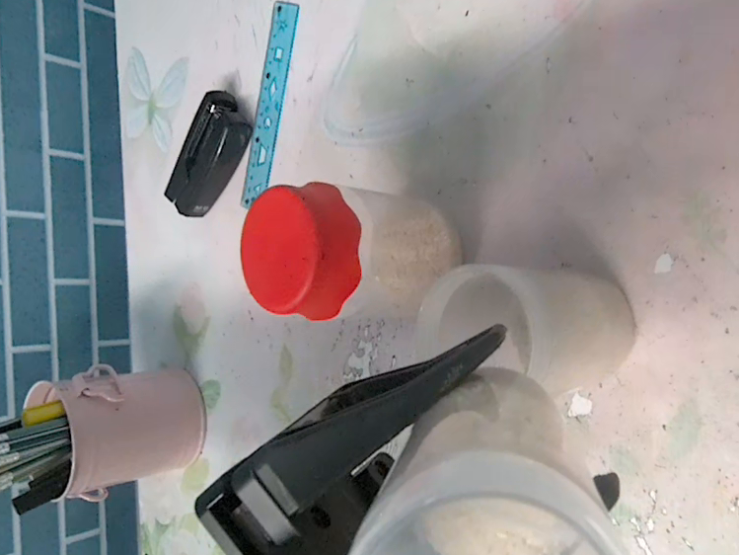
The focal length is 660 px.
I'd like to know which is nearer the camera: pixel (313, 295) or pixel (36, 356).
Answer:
pixel (313, 295)
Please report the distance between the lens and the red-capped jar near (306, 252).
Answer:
approx. 14.2 inches
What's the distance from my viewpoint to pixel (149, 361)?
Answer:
approx. 28.4 inches
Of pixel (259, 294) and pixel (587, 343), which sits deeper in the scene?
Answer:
pixel (259, 294)
